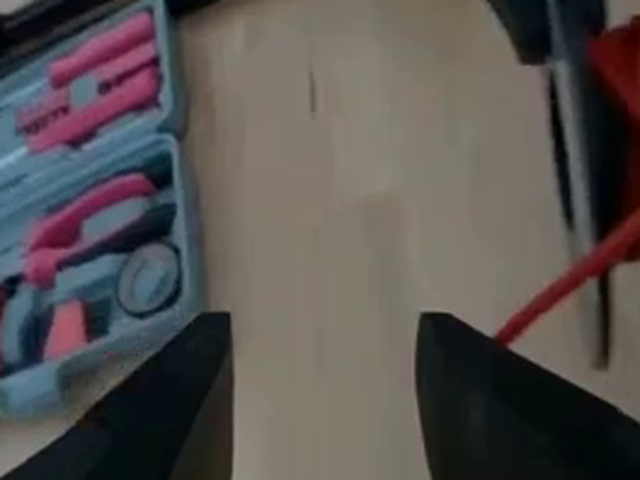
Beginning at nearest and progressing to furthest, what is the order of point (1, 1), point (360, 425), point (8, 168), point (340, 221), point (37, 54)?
point (360, 425) → point (340, 221) → point (8, 168) → point (37, 54) → point (1, 1)

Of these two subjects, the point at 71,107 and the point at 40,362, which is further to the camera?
the point at 71,107

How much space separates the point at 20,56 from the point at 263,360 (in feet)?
1.14

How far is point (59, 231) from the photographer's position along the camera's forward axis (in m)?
0.46

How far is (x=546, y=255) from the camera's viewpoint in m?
0.34

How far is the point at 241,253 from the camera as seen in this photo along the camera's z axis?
0.42 metres

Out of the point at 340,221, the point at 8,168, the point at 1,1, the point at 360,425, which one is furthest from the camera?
the point at 1,1

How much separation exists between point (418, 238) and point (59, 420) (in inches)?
8.49

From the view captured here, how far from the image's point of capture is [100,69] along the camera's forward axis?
1.700 ft

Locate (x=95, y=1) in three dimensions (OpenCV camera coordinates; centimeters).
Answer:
(-16.9, -18.0, 57.5)

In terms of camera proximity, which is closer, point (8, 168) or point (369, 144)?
point (369, 144)

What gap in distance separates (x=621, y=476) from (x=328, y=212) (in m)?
0.34

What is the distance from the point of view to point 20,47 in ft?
1.95

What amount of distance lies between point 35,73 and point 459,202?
341 millimetres

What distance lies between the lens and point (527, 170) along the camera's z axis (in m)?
0.36

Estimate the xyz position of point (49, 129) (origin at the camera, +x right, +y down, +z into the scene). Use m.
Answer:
(-0.180, -0.074, 0.510)

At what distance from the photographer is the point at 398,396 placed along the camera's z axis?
341 millimetres

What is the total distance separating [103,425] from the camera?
7.1 centimetres

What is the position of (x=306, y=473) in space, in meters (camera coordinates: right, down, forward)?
(-0.006, 0.101, 0.344)

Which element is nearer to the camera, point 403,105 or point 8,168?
point 403,105

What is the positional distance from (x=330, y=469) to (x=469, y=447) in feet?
0.85

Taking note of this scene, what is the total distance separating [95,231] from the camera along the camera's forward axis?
0.45 m
